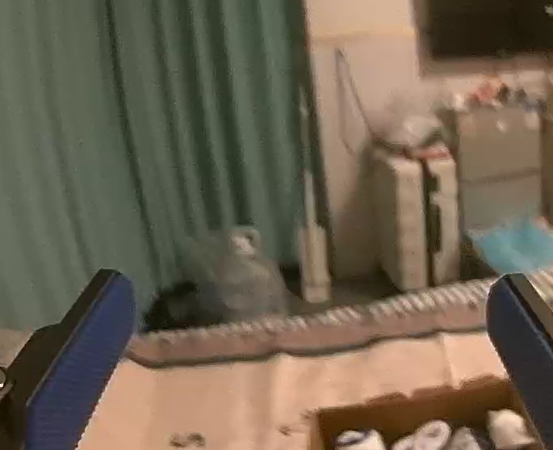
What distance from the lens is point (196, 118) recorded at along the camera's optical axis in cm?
232.4

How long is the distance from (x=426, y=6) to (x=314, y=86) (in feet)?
2.165

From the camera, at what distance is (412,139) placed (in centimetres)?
195.6

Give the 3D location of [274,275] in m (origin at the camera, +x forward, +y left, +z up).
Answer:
(1.956, 0.007, -0.197)

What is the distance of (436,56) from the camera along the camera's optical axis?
83.58 inches

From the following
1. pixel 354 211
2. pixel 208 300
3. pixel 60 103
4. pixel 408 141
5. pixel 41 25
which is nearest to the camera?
pixel 41 25

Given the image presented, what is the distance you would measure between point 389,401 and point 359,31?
6.520ft

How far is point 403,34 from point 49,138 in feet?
5.249

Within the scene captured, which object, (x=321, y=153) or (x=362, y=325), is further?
(x=321, y=153)

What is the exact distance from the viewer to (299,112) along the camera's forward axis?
2.288 m

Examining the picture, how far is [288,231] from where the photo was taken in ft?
8.001

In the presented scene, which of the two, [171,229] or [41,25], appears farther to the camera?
[171,229]

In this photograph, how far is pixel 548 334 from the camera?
0.089 metres

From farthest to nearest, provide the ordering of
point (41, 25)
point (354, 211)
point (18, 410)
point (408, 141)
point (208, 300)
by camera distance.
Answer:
point (354, 211) > point (208, 300) > point (408, 141) > point (41, 25) > point (18, 410)

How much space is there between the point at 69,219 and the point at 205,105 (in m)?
0.928

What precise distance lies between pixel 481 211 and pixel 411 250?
343 millimetres

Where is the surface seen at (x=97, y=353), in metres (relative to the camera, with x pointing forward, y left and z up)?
(0.101, 0.039, -0.029)

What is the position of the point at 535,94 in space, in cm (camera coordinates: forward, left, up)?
(215.9, -128.1, 61.1)

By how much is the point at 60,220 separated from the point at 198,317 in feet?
2.713

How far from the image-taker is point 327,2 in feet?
6.950

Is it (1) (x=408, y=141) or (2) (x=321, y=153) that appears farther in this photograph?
(2) (x=321, y=153)

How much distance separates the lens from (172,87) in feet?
7.390

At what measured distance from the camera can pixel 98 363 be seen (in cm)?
10.1
